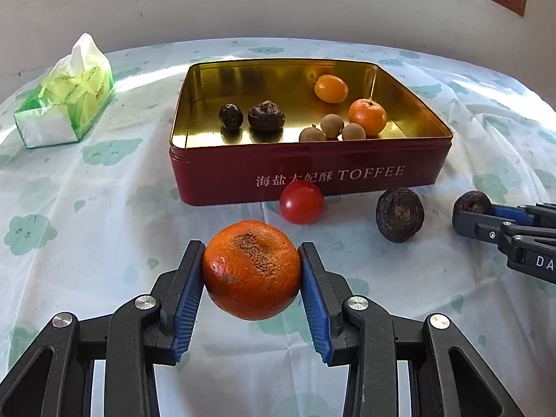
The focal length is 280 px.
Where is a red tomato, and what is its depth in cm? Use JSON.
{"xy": [301, 201], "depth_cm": 18.3}
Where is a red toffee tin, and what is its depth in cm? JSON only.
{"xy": [309, 171], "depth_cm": 19.8}
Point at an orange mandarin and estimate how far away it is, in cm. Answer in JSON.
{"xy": [251, 268], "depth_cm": 9.8}
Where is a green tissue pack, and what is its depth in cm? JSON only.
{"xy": [70, 93], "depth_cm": 27.0}
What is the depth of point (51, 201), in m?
0.211
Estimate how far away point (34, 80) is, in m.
0.483
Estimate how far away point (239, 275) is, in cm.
9.7
